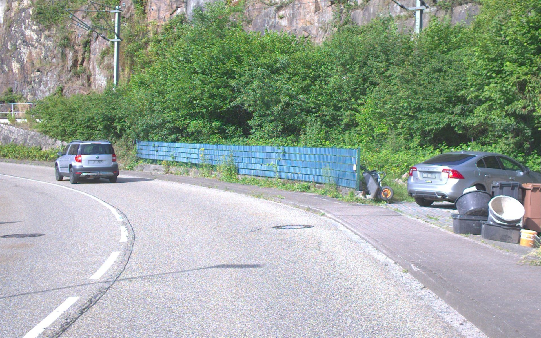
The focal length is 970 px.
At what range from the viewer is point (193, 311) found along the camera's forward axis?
9185 mm

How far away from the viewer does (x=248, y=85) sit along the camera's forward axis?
1595 inches

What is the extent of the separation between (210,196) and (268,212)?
20.1ft

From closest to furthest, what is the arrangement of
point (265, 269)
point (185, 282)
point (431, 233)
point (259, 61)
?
1. point (185, 282)
2. point (265, 269)
3. point (431, 233)
4. point (259, 61)

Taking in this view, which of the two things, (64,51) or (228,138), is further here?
(64,51)

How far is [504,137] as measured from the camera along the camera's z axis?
3136 cm

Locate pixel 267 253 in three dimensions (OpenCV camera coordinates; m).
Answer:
(-0.02, 1.27, 14.06)

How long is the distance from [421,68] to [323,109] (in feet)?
13.7

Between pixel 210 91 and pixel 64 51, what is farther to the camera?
pixel 64 51

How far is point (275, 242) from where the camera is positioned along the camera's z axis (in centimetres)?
1573

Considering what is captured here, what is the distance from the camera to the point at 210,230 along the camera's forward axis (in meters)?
18.0

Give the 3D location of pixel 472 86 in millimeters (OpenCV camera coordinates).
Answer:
(6940, -2689, 32843)

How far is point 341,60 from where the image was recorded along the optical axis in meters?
38.3

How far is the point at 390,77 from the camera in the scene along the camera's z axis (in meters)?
34.2

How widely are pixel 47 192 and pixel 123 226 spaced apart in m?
13.7

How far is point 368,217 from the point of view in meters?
20.1

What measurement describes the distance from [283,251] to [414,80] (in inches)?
848

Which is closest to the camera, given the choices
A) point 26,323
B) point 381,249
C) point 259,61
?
point 26,323

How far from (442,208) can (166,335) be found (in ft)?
54.4

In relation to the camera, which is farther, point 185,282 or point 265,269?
point 265,269

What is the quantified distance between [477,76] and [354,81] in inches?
280

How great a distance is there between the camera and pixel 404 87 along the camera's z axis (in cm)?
3433

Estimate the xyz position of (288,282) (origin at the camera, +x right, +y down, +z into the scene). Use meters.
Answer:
(0.23, 1.33, 11.09)
